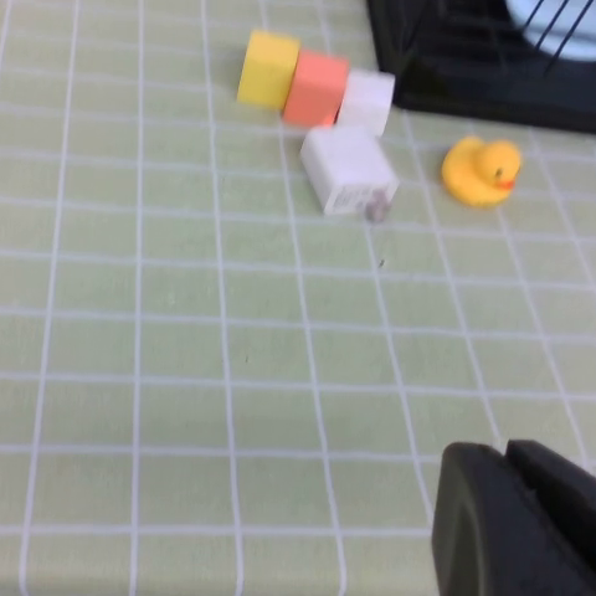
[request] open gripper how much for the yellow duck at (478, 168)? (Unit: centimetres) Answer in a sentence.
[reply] A grasp on the yellow duck at (478, 168) requires a jaw opening of about 4.8 cm.
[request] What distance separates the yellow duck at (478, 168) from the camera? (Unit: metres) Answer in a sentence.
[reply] Along the camera's viewing axis, the yellow duck at (478, 168) is 0.498 m out.
